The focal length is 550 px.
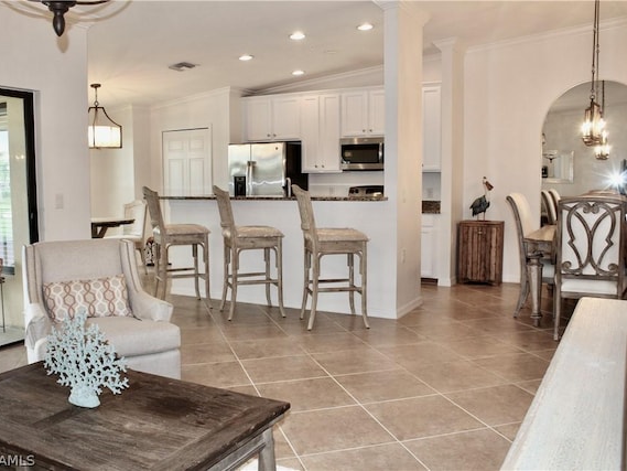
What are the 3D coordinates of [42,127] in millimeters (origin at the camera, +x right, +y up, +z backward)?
(-2186, 871, -4458)

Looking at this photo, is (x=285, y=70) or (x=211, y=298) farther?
(x=285, y=70)

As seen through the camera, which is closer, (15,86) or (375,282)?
(15,86)

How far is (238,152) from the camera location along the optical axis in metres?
7.89

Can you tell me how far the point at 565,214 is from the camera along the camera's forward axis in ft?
13.5

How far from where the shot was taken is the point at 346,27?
18.0 ft

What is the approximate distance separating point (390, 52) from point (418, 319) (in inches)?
93.0

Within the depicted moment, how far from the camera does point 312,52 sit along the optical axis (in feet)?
21.1

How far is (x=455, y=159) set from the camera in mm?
6594

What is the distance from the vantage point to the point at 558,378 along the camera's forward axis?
3.28 feet

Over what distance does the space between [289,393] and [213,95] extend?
19.9ft

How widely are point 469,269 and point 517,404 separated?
3742mm

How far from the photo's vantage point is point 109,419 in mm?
1771

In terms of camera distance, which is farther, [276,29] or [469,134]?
[469,134]

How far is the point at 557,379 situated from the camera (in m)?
0.99

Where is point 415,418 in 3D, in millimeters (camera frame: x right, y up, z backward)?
(517, -923, -2803)

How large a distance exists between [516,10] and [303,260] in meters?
3.16

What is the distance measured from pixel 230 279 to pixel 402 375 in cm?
281

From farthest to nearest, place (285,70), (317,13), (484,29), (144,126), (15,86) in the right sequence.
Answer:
(144,126) → (285,70) → (484,29) → (317,13) → (15,86)

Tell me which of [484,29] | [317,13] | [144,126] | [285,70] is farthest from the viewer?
[144,126]

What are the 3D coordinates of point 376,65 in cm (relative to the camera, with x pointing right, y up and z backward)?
(84, 227, -741)

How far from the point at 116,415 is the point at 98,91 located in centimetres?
714

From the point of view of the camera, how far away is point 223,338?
437 centimetres
